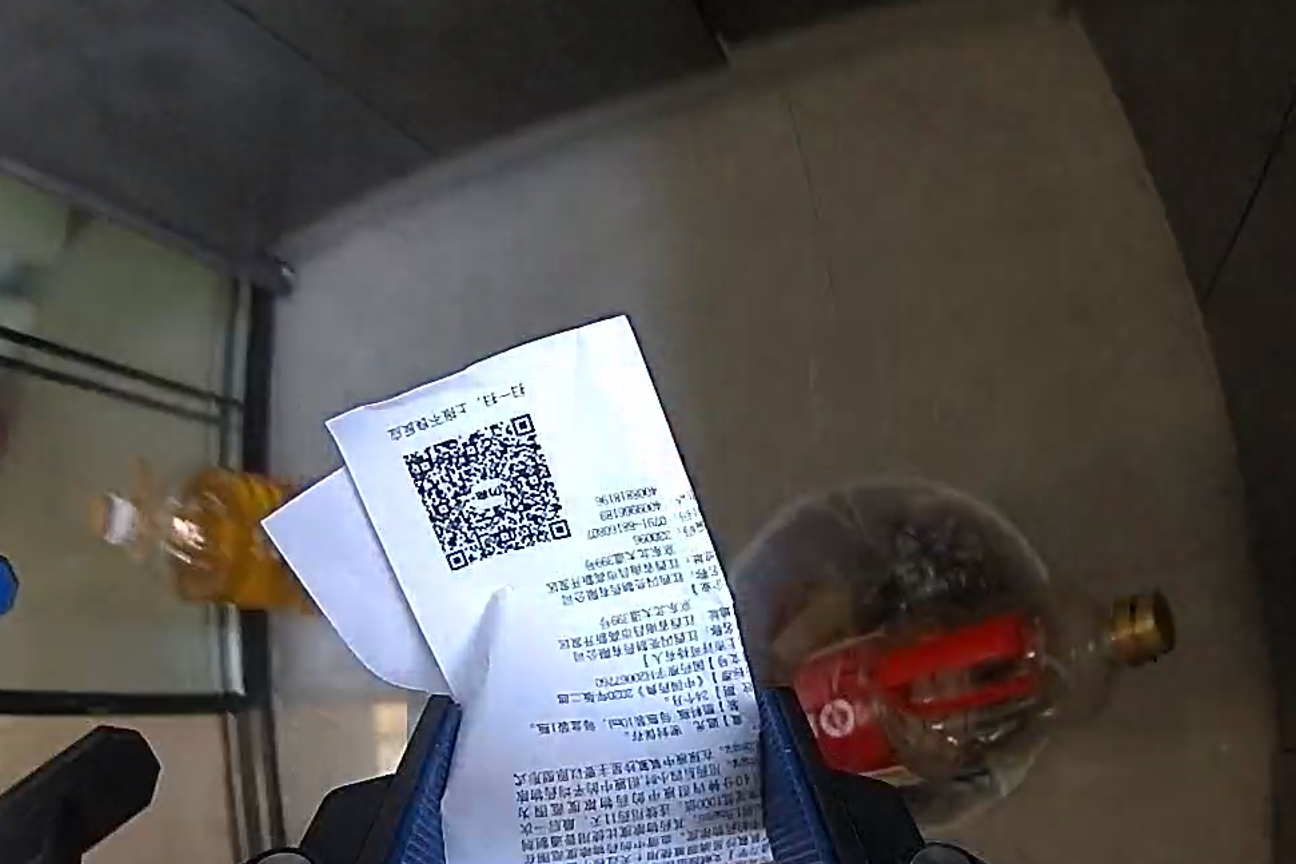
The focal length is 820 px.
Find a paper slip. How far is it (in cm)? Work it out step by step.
Location: (529, 501)
Edge pixels: (434, 655), (723, 580)
Apparent size = sqrt((723 - 434)^2 + (655 - 580)^2) = 299 px
Physical size: about 4.3 cm
Depth = focal length * physical size / apparent size = 820 * 4.3 / 299 = 11.8 cm
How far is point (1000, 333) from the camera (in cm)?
60.8
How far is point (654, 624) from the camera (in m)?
0.11
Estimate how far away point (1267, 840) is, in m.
0.44
